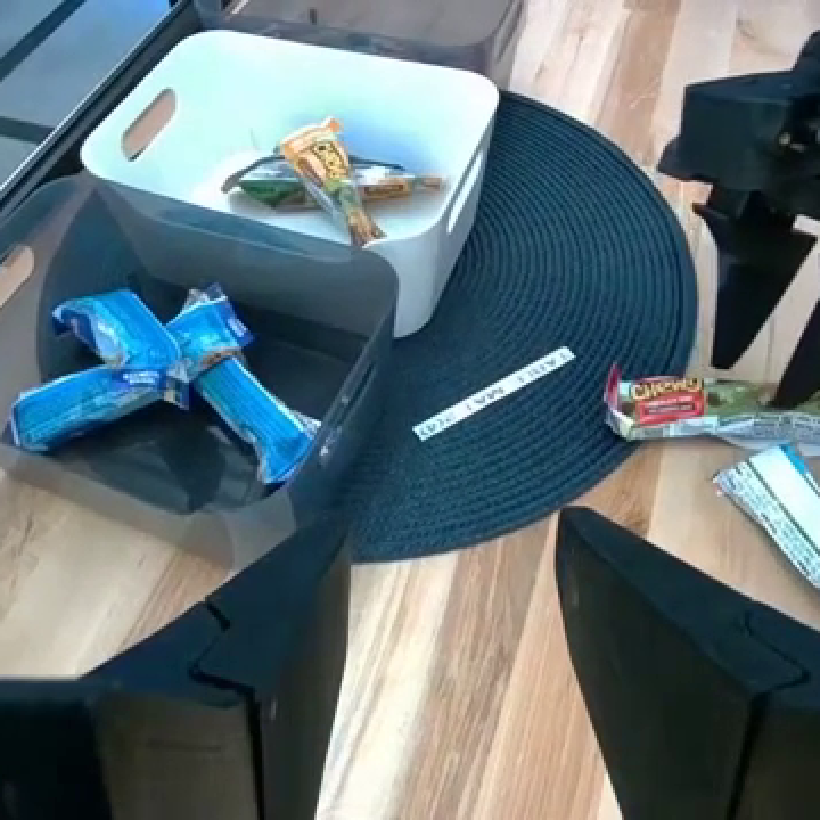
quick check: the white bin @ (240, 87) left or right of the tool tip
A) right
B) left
B
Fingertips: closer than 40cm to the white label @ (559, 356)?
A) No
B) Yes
B
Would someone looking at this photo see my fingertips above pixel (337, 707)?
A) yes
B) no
A
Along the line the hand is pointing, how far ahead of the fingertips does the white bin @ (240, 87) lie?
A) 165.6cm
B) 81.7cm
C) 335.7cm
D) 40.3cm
D
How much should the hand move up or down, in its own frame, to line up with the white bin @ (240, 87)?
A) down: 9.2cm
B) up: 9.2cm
B
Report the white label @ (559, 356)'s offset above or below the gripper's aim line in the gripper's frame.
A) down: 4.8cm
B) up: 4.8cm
A
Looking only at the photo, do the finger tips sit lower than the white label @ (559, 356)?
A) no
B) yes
B
